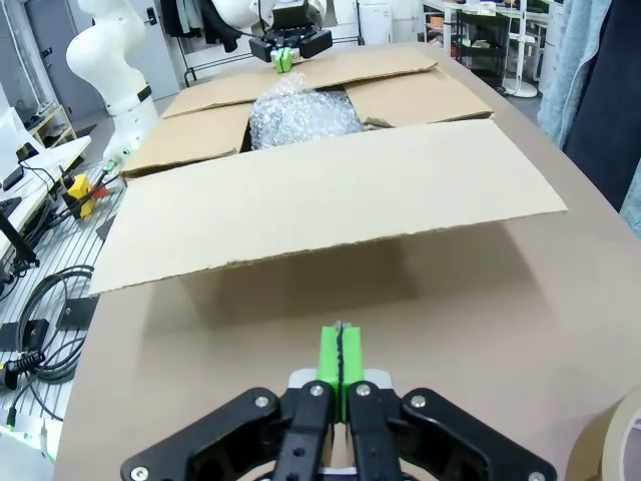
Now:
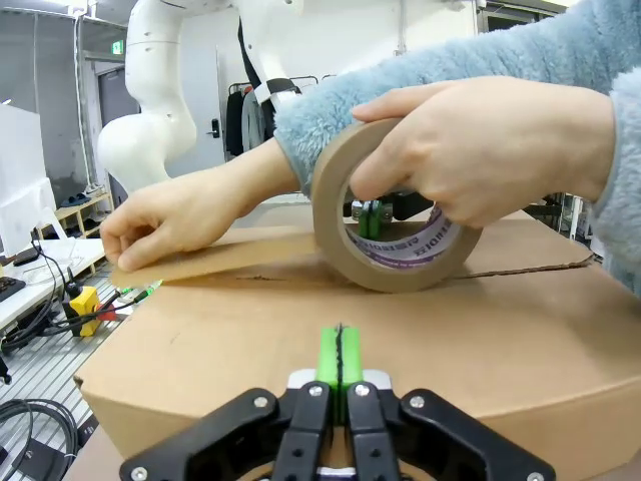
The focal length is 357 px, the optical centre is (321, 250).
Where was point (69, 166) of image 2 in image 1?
[17, 94]
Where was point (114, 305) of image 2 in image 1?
[104, 181]
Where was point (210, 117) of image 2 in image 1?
[145, 7]
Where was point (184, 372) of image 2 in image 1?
[181, 151]
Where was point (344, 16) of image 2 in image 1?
out of view
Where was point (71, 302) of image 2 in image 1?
[69, 190]
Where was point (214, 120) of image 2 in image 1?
[149, 9]
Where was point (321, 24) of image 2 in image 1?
out of view
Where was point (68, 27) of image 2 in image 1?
out of view
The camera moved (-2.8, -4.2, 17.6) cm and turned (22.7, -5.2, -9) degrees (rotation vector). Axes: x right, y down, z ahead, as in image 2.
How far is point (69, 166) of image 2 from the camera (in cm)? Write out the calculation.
Same point in image 1: (17, 94)
Lens distortion: too large to triangulate
Depth ≈ 274.4 cm
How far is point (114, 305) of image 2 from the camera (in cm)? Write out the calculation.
Same point in image 1: (104, 181)
Lens distortion: too large to triangulate
Depth ≈ 64.0 cm
